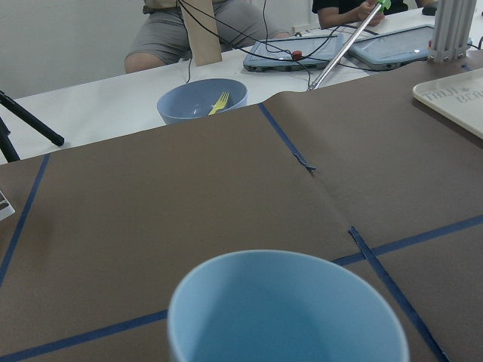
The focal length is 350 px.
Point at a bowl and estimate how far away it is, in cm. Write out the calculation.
Location: (190, 101)
Edges: (158, 108), (246, 87)
Apparent size = √((246 - 158)² + (108 - 87)²) = 90 px
Physical size ≈ 19.5 cm
Depth = focal length · physical size / apparent size = 350 · 19.5 / 90 = 75.8 cm
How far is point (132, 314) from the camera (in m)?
0.346
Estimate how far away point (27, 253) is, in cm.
43.3
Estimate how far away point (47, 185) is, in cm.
54.9
